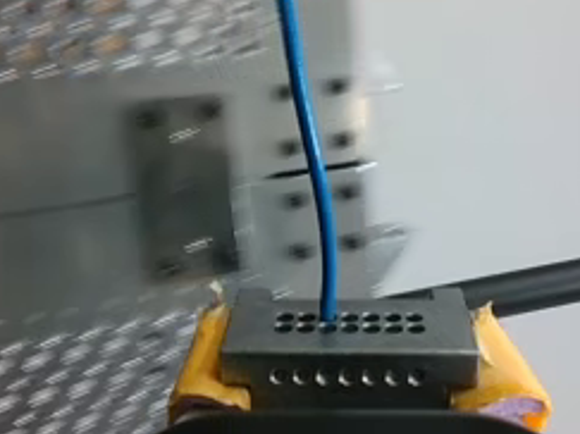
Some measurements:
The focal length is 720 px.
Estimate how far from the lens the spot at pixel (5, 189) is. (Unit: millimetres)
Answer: 384 millimetres
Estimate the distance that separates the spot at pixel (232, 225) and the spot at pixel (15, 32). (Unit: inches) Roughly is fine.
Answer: 6 inches
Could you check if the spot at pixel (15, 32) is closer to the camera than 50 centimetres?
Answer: yes
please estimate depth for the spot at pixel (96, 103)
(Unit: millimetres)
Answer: 384 millimetres
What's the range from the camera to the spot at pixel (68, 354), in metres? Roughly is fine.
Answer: 0.40 metres
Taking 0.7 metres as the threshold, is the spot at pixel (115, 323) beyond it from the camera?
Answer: no
